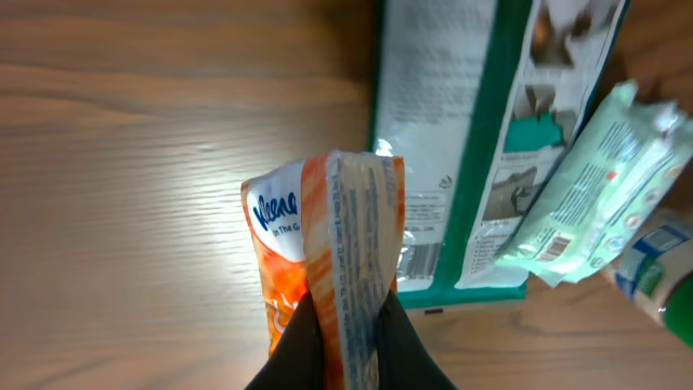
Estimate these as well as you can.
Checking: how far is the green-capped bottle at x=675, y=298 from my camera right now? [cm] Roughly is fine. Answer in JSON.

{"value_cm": 21}

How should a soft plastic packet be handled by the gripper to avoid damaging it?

It should be held with gentle, even pressure so that the packet is neither crushed nor torn.

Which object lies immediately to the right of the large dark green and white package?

A pale green packet lies immediately to the right of that package.

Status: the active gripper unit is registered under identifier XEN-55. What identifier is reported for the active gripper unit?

The active gripper unit is registered under the identifier XEN-55.

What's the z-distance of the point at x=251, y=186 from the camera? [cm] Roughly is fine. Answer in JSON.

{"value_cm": 9}

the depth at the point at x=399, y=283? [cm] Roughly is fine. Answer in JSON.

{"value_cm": 24}

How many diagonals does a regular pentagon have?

A regular pentagon has five diagonals.

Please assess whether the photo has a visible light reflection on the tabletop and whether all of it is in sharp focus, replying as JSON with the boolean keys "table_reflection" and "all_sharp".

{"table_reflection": true, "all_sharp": false}

